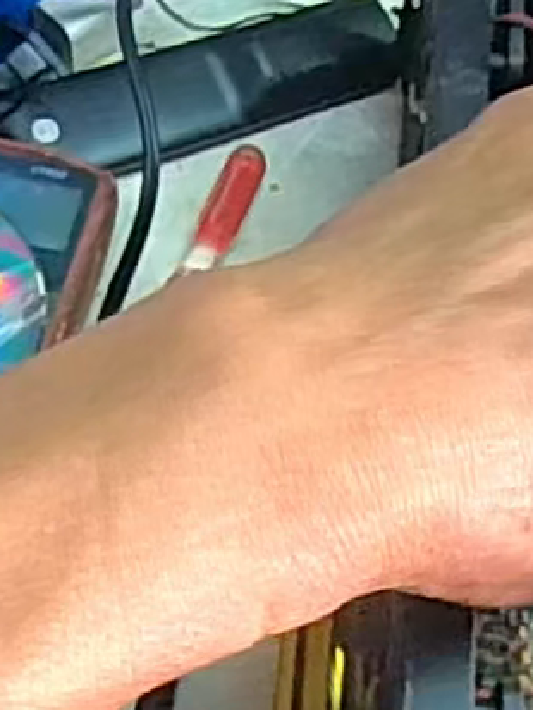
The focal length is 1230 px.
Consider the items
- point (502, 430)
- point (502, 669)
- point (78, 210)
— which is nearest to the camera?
point (502, 430)

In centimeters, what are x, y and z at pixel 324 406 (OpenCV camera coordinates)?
(0.9, 0.8, 19.2)

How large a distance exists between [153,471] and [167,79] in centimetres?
32.2

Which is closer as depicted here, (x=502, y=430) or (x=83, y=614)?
(x=83, y=614)

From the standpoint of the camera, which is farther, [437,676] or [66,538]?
[437,676]

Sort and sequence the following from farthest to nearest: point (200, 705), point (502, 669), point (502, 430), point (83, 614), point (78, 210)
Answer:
point (78, 210)
point (200, 705)
point (502, 669)
point (502, 430)
point (83, 614)

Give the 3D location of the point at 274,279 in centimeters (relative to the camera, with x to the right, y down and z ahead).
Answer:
(0.1, -1.3, 20.9)

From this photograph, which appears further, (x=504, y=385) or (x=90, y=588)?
(x=504, y=385)

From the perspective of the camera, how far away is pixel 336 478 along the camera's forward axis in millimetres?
189

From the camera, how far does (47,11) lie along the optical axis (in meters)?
0.485

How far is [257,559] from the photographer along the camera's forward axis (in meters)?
0.186

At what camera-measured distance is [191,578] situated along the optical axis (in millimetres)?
182

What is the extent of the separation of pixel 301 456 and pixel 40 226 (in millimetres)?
239

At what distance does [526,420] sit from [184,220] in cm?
28.2

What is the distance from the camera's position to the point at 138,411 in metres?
0.187

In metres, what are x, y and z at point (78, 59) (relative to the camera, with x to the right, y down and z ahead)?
(-0.076, -0.119, 0.487)

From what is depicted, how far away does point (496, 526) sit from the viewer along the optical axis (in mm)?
205

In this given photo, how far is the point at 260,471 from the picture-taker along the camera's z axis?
7.31 inches

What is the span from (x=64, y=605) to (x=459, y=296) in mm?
85

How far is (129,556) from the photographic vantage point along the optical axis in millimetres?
178

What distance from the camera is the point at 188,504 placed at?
0.181 meters

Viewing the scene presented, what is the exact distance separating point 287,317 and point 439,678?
0.085 m

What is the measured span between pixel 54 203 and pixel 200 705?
0.169 meters
